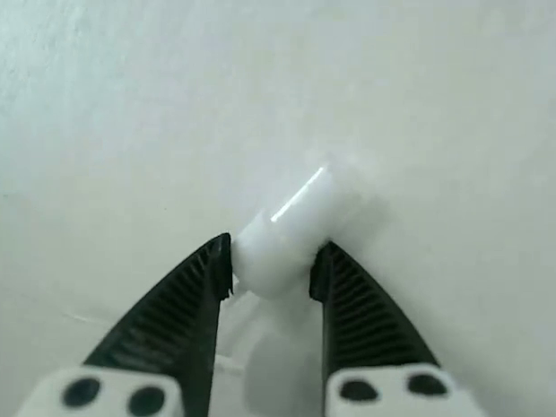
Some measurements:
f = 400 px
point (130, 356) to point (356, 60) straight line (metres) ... 0.107
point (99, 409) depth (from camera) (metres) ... 0.071
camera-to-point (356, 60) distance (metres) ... 0.131
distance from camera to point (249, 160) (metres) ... 0.149
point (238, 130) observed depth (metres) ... 0.151
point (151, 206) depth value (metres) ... 0.169
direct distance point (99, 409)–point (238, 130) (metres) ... 0.103
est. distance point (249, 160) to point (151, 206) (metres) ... 0.050
